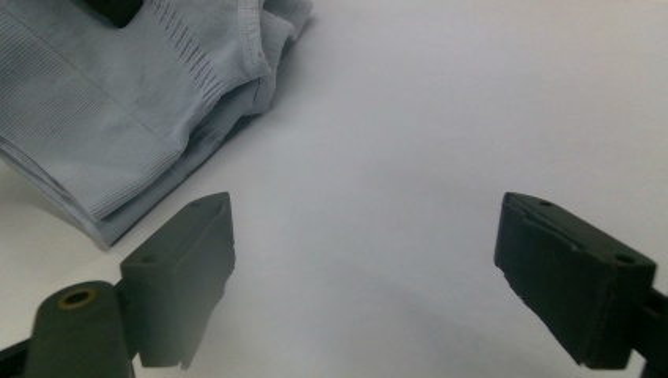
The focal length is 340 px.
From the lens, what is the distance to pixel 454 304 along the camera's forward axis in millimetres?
140

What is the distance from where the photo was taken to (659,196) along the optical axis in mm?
156

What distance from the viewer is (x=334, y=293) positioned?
0.501ft

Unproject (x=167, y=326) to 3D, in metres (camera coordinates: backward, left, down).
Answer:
(-0.066, 0.032, 0.027)

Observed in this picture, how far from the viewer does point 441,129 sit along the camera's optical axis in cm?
20.8

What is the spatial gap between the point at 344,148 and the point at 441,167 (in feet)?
0.196

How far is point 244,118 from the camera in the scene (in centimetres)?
25.2

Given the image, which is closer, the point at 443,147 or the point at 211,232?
the point at 211,232

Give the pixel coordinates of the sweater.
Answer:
(118, 118)

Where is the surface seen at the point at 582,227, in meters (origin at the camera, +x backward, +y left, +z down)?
(-0.076, -0.055, 0.009)

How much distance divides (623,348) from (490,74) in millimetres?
209

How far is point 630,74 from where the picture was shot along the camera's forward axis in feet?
0.698

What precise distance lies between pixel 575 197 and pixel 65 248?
0.908 ft

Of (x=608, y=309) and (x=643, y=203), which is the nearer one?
(x=608, y=309)

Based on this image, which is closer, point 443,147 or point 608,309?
point 608,309

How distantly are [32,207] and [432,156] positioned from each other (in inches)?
10.32

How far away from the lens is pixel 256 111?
0.243 metres

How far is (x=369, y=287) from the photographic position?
15.2 cm
